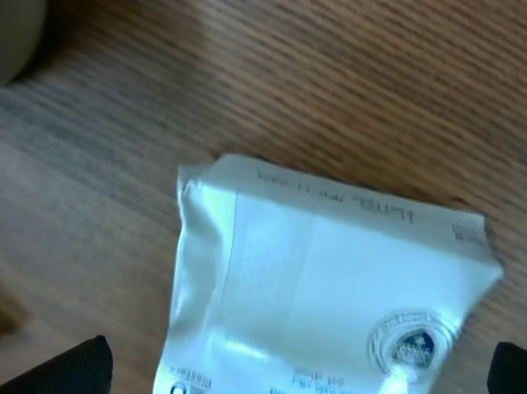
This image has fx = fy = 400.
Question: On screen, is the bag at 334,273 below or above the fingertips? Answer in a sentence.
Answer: In the frame, the bag at 334,273 is above the fingertips.

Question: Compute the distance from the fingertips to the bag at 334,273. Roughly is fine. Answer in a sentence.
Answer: I'd put it at 1 in.

